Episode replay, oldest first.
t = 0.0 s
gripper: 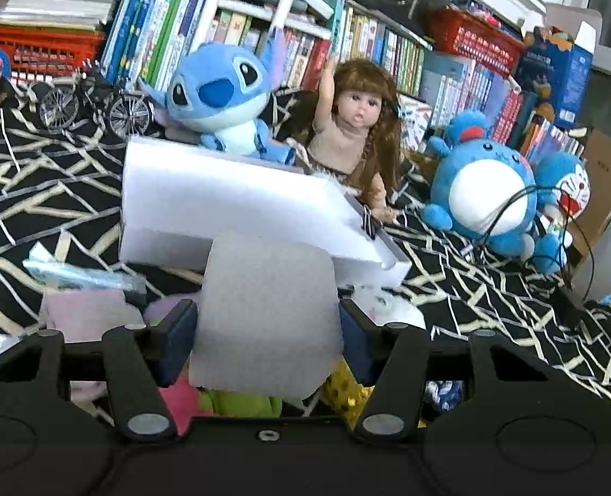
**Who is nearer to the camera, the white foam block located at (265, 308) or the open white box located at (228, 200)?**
the white foam block

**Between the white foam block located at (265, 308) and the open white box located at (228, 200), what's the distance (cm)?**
34.7 centimeters

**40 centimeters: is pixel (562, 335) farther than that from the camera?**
yep

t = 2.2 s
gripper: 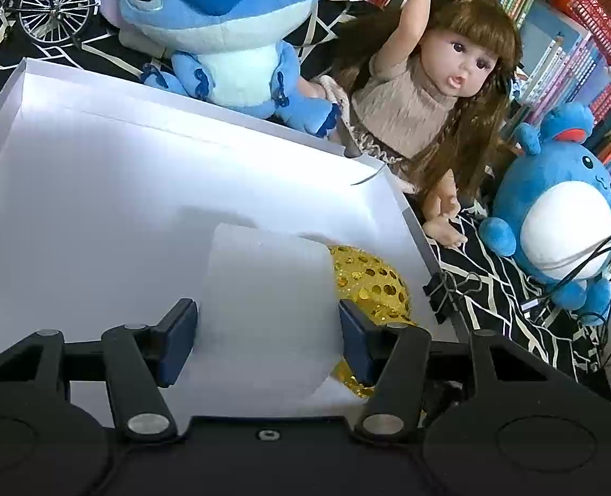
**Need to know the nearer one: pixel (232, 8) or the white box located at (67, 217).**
the white box located at (67, 217)

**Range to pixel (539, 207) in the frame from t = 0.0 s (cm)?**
72.2 centimeters

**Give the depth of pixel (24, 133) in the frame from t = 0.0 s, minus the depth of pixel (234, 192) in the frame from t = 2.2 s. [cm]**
17.0 centimeters

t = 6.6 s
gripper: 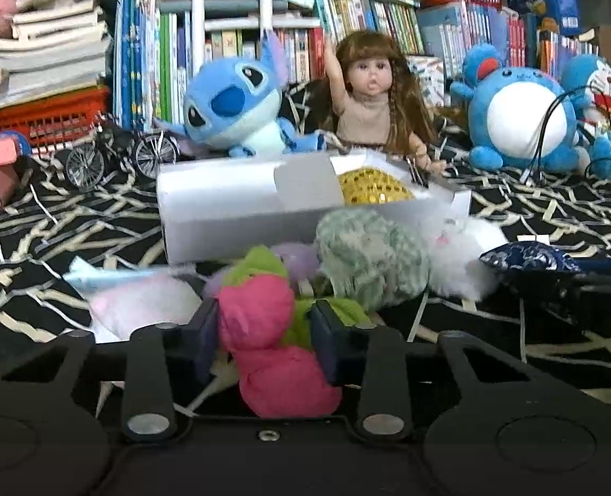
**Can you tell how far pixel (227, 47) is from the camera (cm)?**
60.8 centimeters

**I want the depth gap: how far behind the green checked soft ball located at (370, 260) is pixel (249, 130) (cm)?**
32.6 centimeters

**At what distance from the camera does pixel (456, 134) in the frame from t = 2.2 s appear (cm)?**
36.9 centimeters

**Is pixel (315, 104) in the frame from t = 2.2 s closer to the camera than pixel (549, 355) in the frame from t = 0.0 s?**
yep

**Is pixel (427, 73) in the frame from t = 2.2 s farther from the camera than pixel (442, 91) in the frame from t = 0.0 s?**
nope

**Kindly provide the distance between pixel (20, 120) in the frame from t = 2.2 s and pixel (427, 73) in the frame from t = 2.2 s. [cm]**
32.6 centimeters

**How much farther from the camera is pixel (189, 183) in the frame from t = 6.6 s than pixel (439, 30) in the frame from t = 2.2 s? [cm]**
19.7 centimeters

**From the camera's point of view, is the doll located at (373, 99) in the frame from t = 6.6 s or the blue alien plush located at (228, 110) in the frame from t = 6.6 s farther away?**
the doll

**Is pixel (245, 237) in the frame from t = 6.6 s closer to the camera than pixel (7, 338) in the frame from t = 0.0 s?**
nope

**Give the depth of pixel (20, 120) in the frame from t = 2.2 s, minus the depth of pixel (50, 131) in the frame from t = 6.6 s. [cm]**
-33.3 centimeters

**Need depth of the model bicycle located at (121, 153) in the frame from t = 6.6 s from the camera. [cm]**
56.0 centimeters

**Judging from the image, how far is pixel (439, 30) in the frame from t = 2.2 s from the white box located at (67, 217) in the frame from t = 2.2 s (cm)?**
31.9 centimeters

